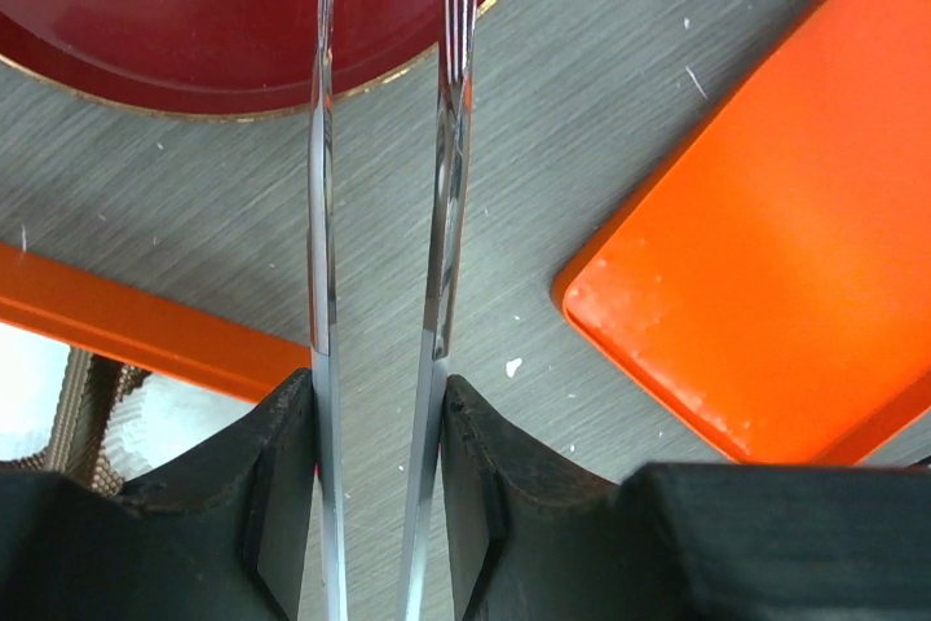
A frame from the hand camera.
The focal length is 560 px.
Question: When the red plate at (189, 57) is dragged toward the photo's centre, which side of it trails, right or left?
Options: right | left
Answer: left

Question: Suppose two grippers wait at opposite side edges of the image. Which one, right or left, has the shorter reach to the red plate at (189, 57)?
Options: left | right
Answer: left

